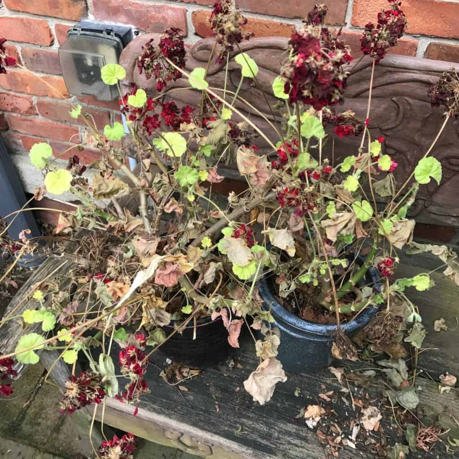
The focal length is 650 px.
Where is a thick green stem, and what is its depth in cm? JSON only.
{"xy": [359, 271], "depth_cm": 114.4}
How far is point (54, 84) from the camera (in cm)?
157.0
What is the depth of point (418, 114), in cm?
121.9
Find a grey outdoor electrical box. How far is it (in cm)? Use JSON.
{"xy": [92, 57], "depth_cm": 140.0}
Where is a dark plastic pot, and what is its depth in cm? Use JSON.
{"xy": [308, 334], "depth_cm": 113.1}
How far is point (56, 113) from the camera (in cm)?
164.3
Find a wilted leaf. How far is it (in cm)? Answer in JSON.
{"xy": [265, 380], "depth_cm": 98.8}
